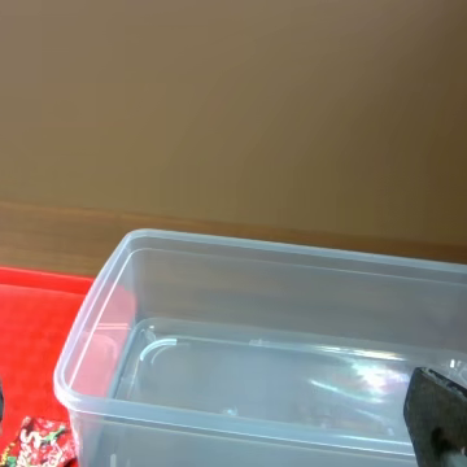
Compared with the jaws, the small red printed snack wrapper is off to the left.
In the gripper's frame, the small red printed snack wrapper sits relative to its pointing line, up or down, at 16.0 centimetres down.
Looking through the camera, the small red printed snack wrapper is about 26.1 centimetres away.
